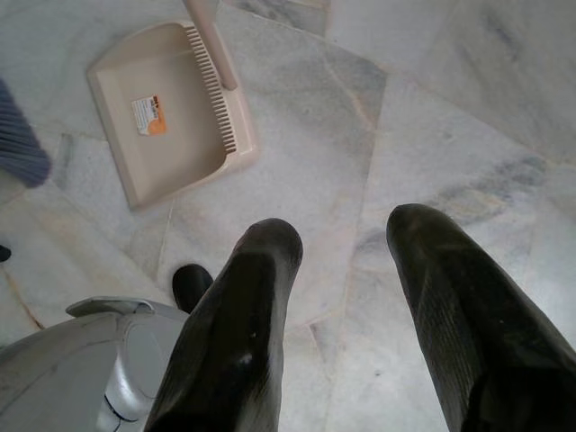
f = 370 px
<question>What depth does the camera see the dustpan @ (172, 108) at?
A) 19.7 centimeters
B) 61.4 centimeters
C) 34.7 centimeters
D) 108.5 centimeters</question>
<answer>B)</answer>
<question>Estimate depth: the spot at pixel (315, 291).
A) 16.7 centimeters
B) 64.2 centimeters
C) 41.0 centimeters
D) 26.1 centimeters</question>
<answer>B)</answer>
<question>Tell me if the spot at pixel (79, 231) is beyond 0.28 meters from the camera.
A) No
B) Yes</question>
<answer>B)</answer>
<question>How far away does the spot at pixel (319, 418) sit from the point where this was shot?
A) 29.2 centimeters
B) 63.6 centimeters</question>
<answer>B)</answer>
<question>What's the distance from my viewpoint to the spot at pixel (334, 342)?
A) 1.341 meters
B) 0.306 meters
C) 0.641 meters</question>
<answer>C)</answer>
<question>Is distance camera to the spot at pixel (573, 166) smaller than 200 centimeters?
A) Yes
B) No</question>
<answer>A)</answer>
